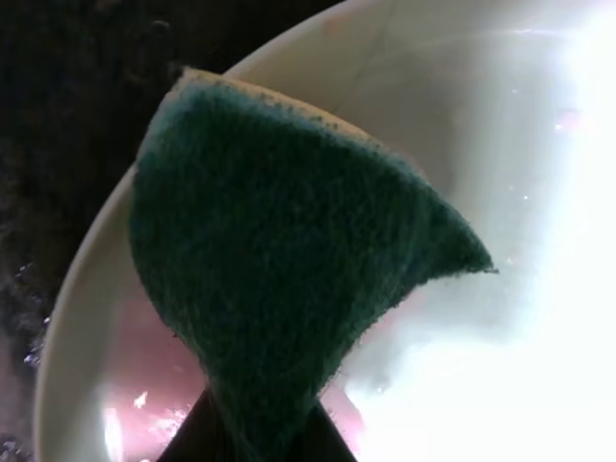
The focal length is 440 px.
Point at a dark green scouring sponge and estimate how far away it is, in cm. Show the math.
Location: (295, 228)
Opposite edges: (175, 332), (370, 139)
Apparent size = √((370 − 175)² + (332 − 139)²) = 274 px
True size ≈ 4.3 cm
Depth = focal length × true size / apparent size = 440 × 4.3 / 274 = 6.9 cm
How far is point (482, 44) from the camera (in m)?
0.078
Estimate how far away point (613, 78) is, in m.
0.082
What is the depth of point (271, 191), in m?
0.065
